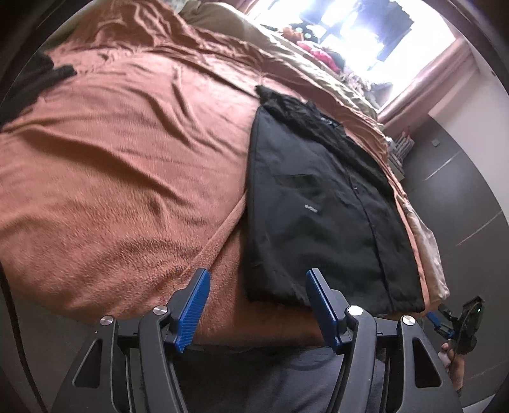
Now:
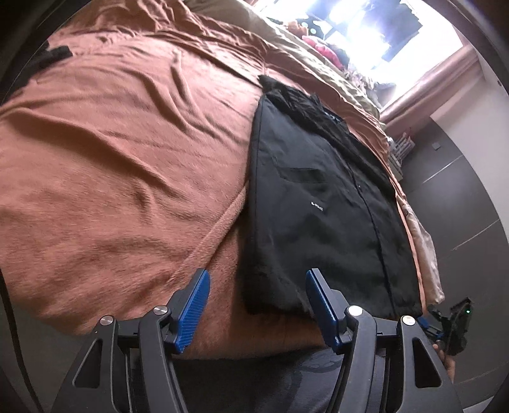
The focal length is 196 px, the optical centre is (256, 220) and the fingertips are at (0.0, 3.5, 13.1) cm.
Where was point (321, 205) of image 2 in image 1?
[316, 207]
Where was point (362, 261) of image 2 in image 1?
[359, 259]
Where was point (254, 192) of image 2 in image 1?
[252, 199]
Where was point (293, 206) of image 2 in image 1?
[289, 210]
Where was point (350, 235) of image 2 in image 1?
[345, 235]
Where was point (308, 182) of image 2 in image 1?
[303, 187]
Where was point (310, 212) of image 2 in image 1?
[304, 214]
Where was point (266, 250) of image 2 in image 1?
[263, 247]
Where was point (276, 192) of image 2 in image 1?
[272, 197]
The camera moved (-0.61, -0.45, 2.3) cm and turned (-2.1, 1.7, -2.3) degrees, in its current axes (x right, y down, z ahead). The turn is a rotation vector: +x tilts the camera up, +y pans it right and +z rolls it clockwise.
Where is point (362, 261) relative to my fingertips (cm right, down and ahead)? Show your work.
In image 1: (359, 259)
Lens distortion: too large to triangulate
Depth ~ 20.8 cm
Right of the camera ~ 12.8 cm
Down from the camera ~ 5.0 cm
Offset = (right, down, depth) - fingertips = (12.8, 5.0, 20.8) - (0.0, 3.5, 13.1) = (12.8, 1.5, 7.7) cm
Would closing now pinch that exact spot? no
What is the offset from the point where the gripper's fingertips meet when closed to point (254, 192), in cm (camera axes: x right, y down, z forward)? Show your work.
In image 1: (252, 199)
Lens distortion: small
With the camera's turn undone = (252, 199) rotated by (2.1, -1.7, 2.3) degrees = (247, 191)
Disparity in x = 247 - 254 = -7 px, too small to triangulate
Depth ~ 16.4 cm
Right of the camera = (x - centre x) * depth / focal length = (254 - 256) * 16.4 / 196 = -0.2 cm
Down from the camera = (y - centre y) * depth / focal length = (192 - 220) * 16.4 / 196 = -2.3 cm
Offset = (right, down, depth) - fingertips = (-0.2, -2.3, 16.4) - (0.0, 3.5, 13.1) = (-0.2, -5.8, 3.3) cm
Would closing now pinch that exact spot? no
